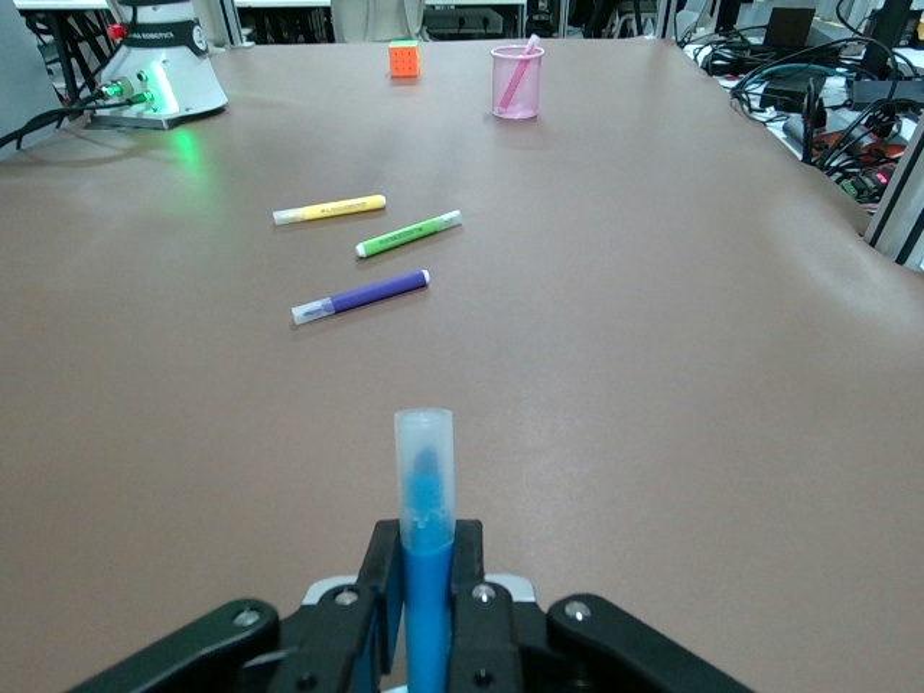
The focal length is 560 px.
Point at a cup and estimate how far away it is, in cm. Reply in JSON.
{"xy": [517, 71], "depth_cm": 89.5}
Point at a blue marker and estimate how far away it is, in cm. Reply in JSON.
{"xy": [422, 429], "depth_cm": 14.4}
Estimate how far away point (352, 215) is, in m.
0.661
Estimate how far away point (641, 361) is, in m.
0.443
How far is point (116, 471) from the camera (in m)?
0.365
